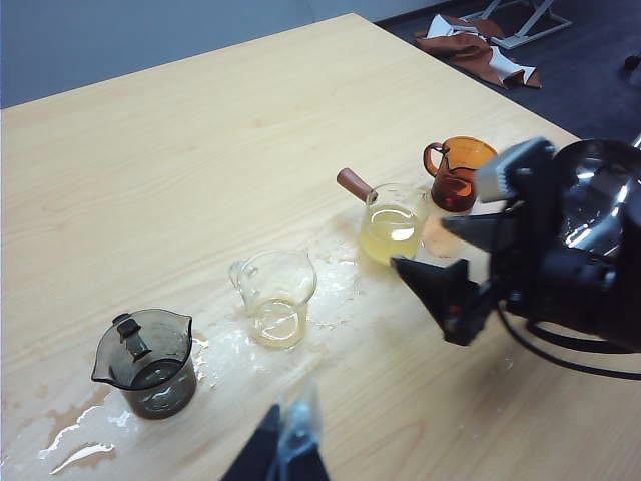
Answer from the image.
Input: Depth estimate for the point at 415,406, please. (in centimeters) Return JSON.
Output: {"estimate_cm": 35.0}
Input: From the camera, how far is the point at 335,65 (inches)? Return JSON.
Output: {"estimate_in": 27.3}
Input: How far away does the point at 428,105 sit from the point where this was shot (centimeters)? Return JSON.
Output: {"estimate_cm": 64.2}
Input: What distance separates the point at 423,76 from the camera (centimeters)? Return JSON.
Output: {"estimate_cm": 69.4}
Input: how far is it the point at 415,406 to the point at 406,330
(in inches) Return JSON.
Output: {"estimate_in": 2.6}
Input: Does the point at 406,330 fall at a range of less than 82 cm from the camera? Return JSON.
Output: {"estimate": true}
